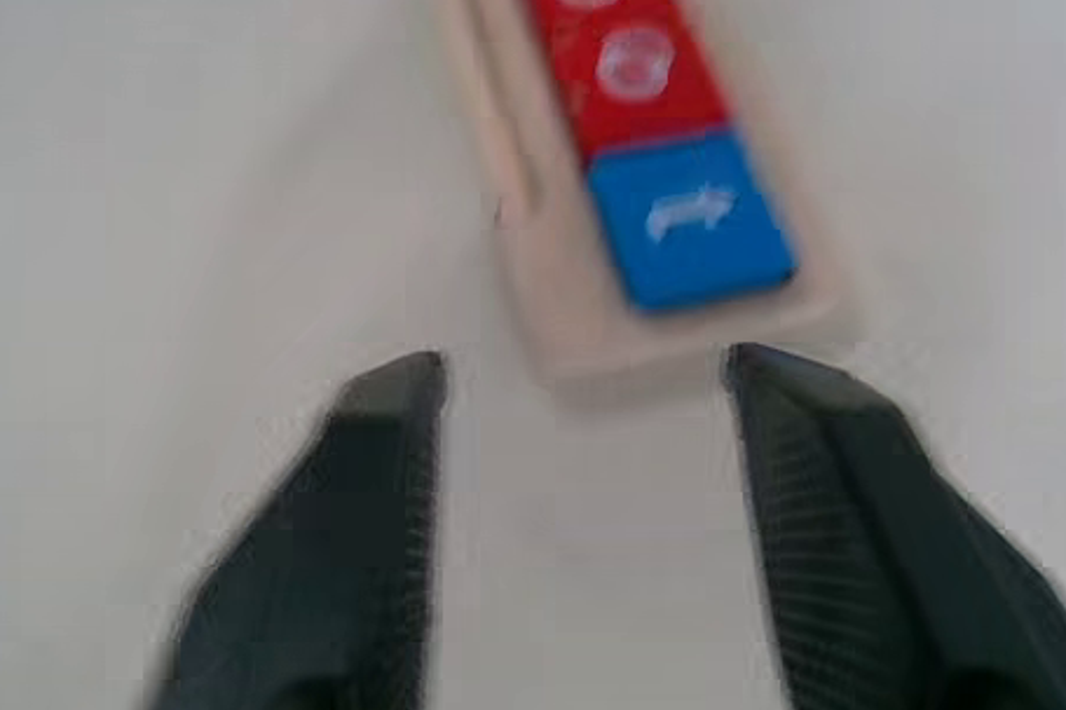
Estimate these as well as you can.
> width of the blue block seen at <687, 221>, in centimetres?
2.9 cm or so.
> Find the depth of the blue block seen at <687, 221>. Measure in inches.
Somewhere near 6.3 in.
